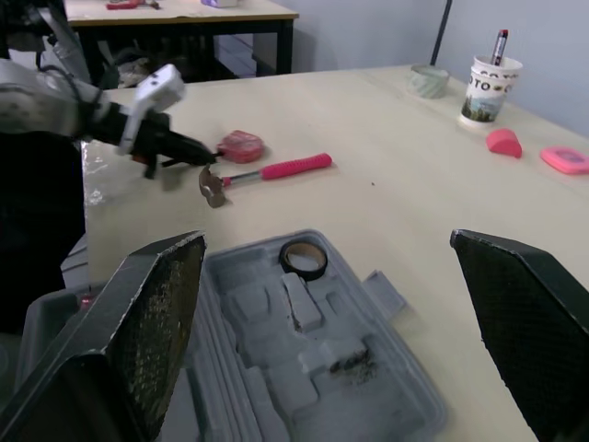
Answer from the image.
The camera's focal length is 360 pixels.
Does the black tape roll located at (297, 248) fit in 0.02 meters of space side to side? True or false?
False
